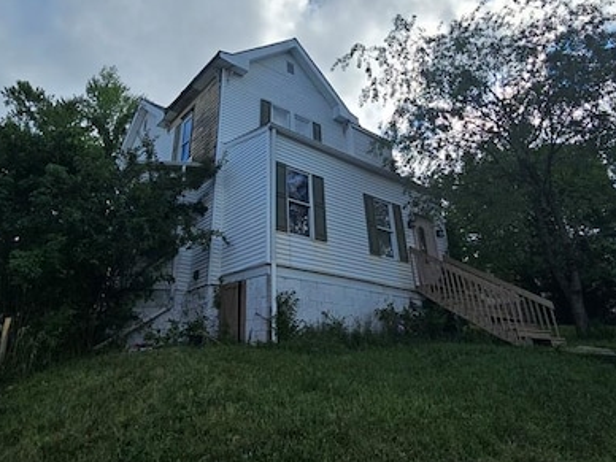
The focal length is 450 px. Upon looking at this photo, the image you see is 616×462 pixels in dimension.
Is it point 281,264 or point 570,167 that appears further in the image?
point 570,167

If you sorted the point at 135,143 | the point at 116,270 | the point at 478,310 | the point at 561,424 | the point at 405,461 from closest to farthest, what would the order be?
the point at 405,461 < the point at 561,424 < the point at 116,270 < the point at 478,310 < the point at 135,143

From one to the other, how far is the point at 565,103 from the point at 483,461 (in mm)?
11136

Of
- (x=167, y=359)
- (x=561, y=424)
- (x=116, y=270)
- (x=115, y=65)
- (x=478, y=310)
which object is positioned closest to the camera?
(x=561, y=424)

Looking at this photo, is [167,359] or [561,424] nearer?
[561,424]

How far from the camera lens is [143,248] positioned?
31.9ft

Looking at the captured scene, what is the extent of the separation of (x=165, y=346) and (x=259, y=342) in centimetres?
194

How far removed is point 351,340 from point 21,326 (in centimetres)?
681

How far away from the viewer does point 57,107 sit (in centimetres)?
1606

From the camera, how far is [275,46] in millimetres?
14827

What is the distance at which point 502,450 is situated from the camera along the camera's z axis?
15.8ft

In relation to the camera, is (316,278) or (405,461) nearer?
(405,461)

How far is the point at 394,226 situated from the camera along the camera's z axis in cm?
1393

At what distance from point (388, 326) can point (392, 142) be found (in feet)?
18.7

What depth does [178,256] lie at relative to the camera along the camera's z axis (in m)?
11.9

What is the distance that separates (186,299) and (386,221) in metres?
6.14

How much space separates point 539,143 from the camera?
13.4 metres

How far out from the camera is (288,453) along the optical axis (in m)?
4.34

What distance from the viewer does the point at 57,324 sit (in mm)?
8460

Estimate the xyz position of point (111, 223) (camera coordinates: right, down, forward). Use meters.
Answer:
(-4.13, -0.19, 9.21)

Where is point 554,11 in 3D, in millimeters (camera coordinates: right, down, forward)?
(6792, -6133, 12522)

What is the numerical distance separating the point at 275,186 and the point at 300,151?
4.90ft

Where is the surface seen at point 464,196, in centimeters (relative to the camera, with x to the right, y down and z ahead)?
(454, -112, 1382)
